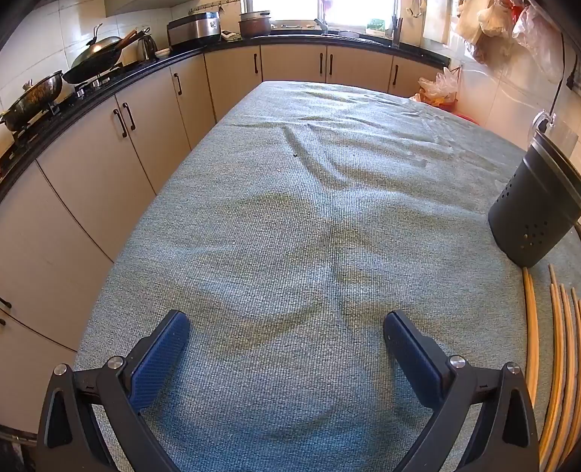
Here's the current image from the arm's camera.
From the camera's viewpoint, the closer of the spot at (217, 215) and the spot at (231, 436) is the spot at (231, 436).
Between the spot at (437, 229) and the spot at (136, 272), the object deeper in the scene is the spot at (437, 229).
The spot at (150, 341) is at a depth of 7cm.
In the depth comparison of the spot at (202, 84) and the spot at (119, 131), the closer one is the spot at (119, 131).
